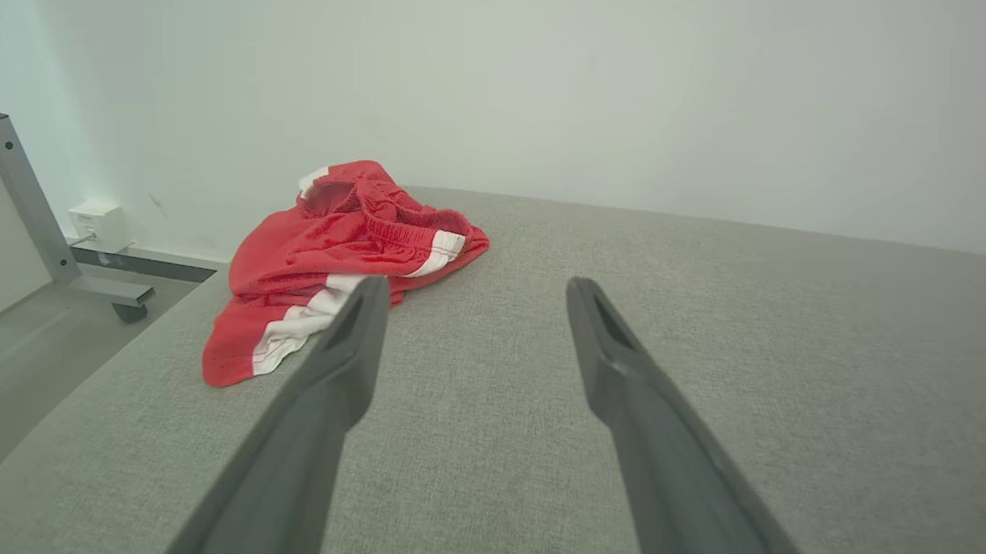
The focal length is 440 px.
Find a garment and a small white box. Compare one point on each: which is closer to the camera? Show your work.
Garment: at (357, 231), depth ≈ 35.9 cm
Small white box: at (97, 218), depth ≈ 84.6 cm
Comparison: 35.9 < 84.6
Closer: garment
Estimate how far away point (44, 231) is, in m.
0.765
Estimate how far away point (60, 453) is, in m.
0.232
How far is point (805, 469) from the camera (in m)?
0.214
